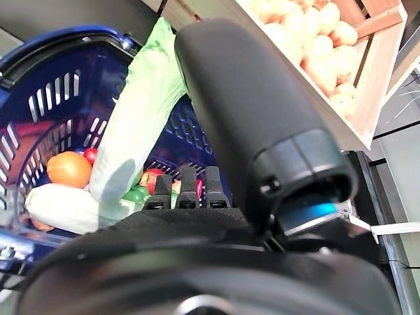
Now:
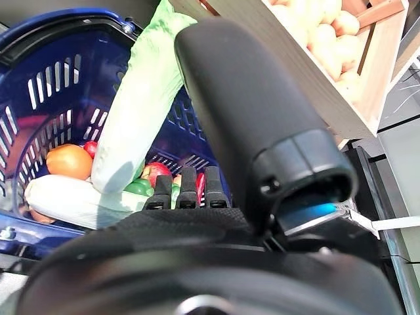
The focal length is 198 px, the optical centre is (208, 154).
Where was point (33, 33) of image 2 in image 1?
[34, 54]
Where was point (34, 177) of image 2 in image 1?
[35, 185]
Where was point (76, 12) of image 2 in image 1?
[76, 31]
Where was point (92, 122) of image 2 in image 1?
[92, 130]
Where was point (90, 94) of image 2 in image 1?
[90, 105]
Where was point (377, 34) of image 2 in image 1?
[375, 44]
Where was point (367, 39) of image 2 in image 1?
[365, 50]
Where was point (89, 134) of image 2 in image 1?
[89, 141]
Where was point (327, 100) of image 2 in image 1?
[321, 113]
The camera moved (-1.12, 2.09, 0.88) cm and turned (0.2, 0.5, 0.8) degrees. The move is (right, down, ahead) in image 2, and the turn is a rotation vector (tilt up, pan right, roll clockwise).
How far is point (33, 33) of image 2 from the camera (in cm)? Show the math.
Same point in image 1: (34, 54)
Lens distortion: small
Corrected for the turn = (34, 54) rotated by (-0.2, -0.5, -0.8) degrees = (30, 57)
Parallax in y = 57 - 33 = 24 px
Pixels from centre = 57 - 154 = -97 px
Depth = (focal length * move down - pixels from centre * move ahead) / parallax = (198 * 2.09 - (-97) * 0.88) / 24 = (413.82 - (-85.36)) / 24 = 499.18 / 24 = 20.8 cm
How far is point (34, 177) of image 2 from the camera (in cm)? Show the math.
Same point in image 1: (35, 185)
Lens distortion: small
Corrected for the turn = (35, 185) rotated by (-0.2, -0.5, -0.8) degrees = (32, 188)
Parallax in y = 188 - 177 = 11 px
Pixels from centre = 188 - 154 = 34 px
Depth = (focal length * move down - pixels from centre * move ahead) / parallax = (198 * 2.09 - 34 * 0.88) / 11 = (413.82 - 29.92) / 11 = 383.9 / 11 = 34.9 cm
